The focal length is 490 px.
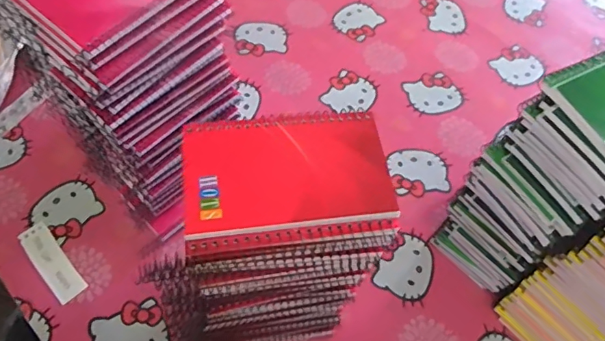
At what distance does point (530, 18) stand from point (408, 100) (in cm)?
28.8

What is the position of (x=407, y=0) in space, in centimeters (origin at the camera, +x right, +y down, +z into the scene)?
(17.6, -28.5, 81.7)

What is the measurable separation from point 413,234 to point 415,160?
0.11 meters

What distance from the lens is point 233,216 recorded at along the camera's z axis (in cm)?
29.7

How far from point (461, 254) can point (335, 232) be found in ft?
1.06

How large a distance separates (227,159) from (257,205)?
0.129 feet

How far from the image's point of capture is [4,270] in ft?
1.82

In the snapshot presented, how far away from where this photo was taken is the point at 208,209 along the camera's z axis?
0.30 metres

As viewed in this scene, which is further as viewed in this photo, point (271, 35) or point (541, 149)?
point (271, 35)

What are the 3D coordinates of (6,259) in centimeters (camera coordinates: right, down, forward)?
(-34.1, 10.3, 56.1)

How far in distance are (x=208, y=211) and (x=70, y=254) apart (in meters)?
0.36

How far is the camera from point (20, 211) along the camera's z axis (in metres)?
0.59

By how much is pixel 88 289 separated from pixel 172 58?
0.968 ft

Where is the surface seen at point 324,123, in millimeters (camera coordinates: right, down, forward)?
(15, -32, 334)

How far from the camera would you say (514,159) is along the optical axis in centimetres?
42.2

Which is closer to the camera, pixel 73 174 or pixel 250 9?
pixel 73 174

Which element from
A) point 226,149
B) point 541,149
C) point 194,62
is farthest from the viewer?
point 194,62

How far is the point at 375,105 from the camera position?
2.305ft

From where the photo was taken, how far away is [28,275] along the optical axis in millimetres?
552

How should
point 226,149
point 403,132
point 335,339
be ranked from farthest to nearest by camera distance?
point 403,132 → point 335,339 → point 226,149

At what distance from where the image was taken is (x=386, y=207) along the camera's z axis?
30.3 cm

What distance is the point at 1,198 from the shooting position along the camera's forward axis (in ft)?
1.97

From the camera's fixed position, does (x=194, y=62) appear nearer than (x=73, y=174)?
Yes
